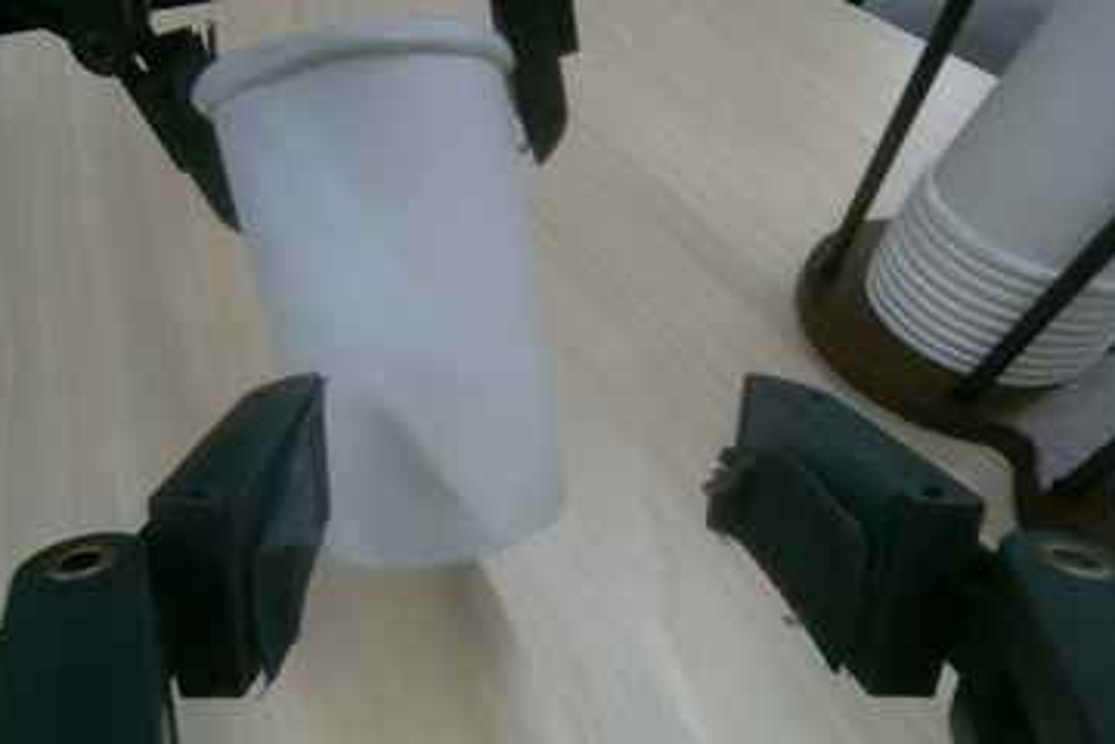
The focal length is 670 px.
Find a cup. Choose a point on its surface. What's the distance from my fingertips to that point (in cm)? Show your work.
Where the fingertips would meet: at (522, 424), depth ≈ 11.2 cm
Cup: at (394, 296), depth ≈ 10.6 cm
Forward = object depth - fingertip depth = 10.6 - 11.2 = -0.6 cm
Right of the fingertips ≈ -2.1 cm
Down from the fingertips ≈ -2.1 cm
Straight-line distance = √(forward² + right² + down²) = √((-0.6)² + (-2.1)² + (-2.1)²) = 3.0 cm
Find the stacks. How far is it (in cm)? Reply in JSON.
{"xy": [1023, 234], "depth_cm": 18.6}
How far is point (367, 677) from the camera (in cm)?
16.9
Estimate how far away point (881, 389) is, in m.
0.222
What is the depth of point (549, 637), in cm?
17.6
